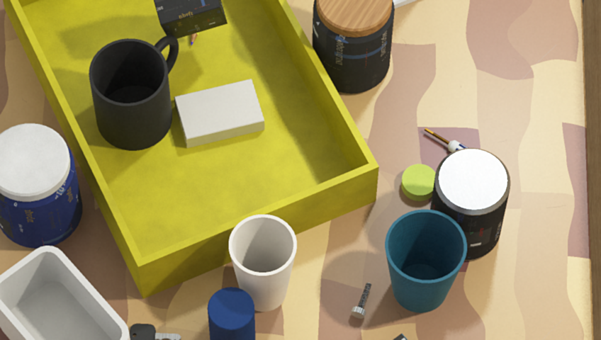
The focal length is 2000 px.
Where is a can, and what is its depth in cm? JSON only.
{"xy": [473, 196], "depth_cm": 192.9}
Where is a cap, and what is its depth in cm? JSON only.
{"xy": [418, 182], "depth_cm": 204.5}
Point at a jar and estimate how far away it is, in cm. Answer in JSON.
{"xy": [37, 187], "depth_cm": 192.4}
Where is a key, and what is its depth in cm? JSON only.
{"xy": [149, 333], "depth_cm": 197.4}
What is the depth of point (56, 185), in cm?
192.8
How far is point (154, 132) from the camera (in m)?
2.05
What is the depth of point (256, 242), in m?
1.96
